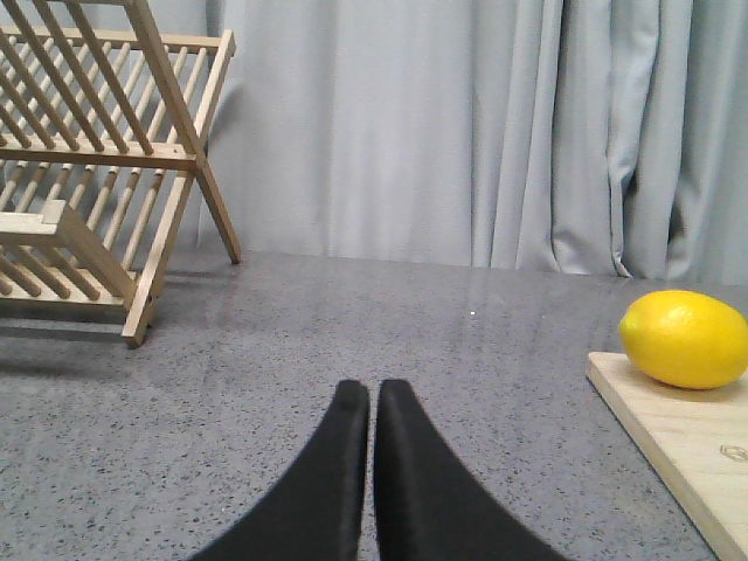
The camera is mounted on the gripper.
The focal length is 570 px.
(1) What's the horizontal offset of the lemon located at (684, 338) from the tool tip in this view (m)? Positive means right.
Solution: 0.198
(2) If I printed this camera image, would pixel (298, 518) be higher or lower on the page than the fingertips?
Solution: Lower.
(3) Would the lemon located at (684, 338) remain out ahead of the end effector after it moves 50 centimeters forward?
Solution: Nope.
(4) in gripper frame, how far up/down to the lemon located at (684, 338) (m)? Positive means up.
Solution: -0.104
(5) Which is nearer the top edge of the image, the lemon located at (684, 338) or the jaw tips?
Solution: The lemon located at (684, 338).
